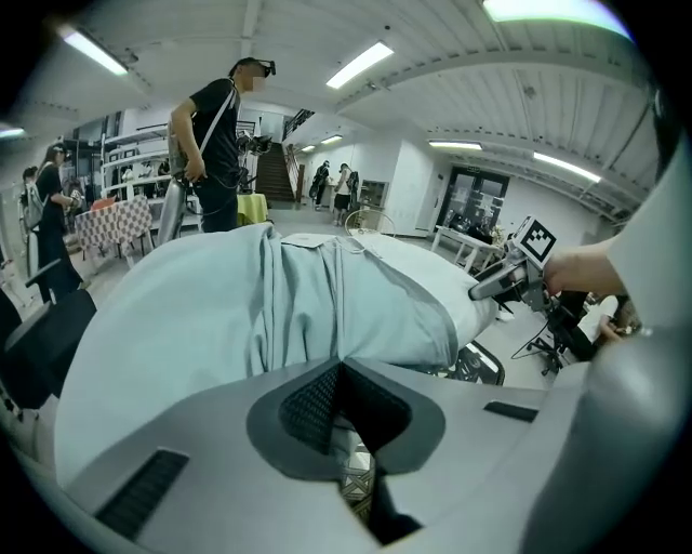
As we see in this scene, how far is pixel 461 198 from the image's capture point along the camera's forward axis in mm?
4260

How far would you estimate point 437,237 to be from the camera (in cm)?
186.1

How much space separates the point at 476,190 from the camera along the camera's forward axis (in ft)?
12.462

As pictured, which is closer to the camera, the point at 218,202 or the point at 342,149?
the point at 218,202

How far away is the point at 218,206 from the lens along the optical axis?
755mm

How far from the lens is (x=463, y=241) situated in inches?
61.83

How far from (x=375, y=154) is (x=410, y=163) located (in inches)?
36.47

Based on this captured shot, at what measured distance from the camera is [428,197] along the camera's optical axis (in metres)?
4.271

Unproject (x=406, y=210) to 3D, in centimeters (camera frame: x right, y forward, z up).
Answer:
(173.9, 407.0, 180.9)

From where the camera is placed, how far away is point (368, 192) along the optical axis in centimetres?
398.3

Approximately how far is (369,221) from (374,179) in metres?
1.155

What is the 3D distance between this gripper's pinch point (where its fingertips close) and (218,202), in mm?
1056

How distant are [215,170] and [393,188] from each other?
377.4 centimetres

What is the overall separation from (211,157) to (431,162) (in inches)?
200.99

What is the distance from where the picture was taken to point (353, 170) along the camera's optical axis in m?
4.320

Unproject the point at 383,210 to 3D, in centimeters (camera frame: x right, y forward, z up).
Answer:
(101.0, 374.1, 162.5)

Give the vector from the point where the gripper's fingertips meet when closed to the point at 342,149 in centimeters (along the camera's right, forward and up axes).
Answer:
(0.7, 442.7, 421.9)

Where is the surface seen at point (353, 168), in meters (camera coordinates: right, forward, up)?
(0.334, 4.308, 3.235)

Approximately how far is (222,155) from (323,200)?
484.8 cm

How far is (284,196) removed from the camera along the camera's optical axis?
5325 mm

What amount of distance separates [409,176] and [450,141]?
4.310ft
